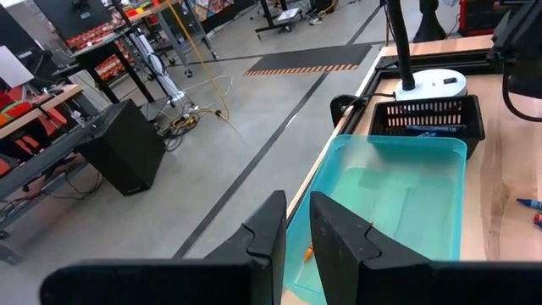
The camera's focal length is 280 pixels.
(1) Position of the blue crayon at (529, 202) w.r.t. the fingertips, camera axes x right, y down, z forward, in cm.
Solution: (30.2, 3.9, 22.1)
